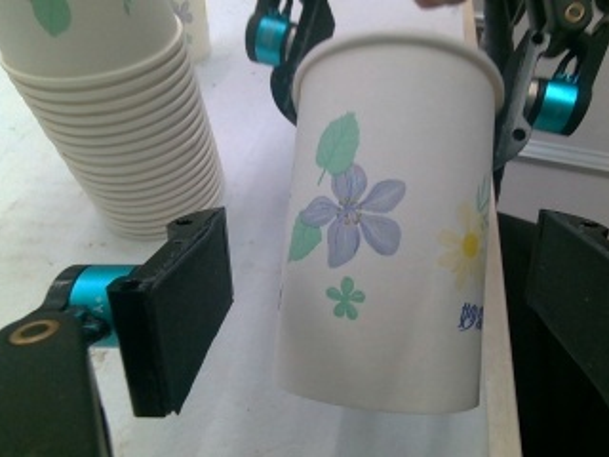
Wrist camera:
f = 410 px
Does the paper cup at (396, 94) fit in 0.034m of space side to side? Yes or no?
No.

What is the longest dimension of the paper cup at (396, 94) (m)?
0.08m.

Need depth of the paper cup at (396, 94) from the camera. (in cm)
9cm.

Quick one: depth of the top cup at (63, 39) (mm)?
144mm.

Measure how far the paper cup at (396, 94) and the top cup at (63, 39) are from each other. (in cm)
13cm.

